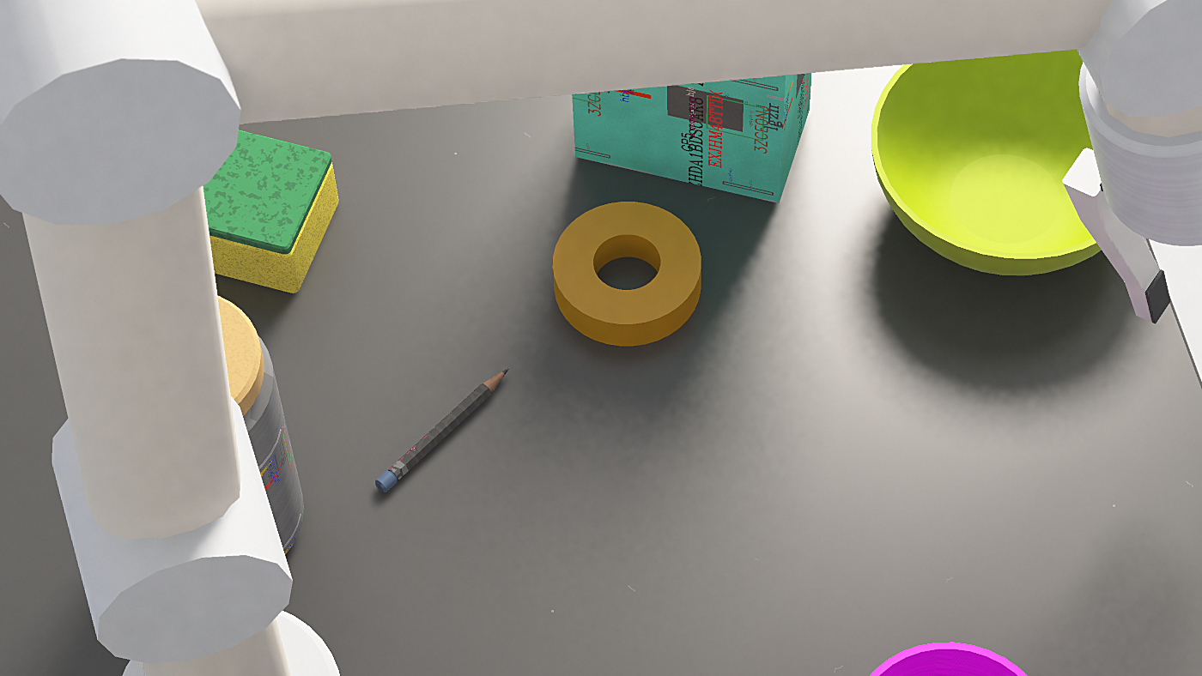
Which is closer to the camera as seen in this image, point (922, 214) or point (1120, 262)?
point (1120, 262)

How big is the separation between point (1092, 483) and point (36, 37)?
64.2 centimetres

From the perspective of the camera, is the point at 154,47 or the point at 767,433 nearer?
the point at 154,47

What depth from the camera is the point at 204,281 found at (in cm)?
91.5

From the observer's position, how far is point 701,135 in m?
1.338

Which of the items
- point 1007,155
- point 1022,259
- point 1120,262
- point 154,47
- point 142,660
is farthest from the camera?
point 1007,155

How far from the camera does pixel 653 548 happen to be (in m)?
1.265

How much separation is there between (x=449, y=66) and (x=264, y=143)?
1.664ft

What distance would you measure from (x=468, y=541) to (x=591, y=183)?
0.207 meters

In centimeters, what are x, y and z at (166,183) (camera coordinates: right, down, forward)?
(-12.8, -4.6, 82.7)

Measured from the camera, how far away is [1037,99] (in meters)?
1.373

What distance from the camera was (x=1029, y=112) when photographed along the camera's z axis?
1.376m

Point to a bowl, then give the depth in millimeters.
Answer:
(986,159), 1373 millimeters

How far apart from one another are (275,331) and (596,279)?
0.509 feet

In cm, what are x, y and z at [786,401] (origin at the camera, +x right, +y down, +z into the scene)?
(8.7, 2.9, 130.5)

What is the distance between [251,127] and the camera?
1.400m

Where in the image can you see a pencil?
(438, 433)

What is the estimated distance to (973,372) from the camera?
1311 mm

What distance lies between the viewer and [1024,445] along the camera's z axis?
1289 millimetres
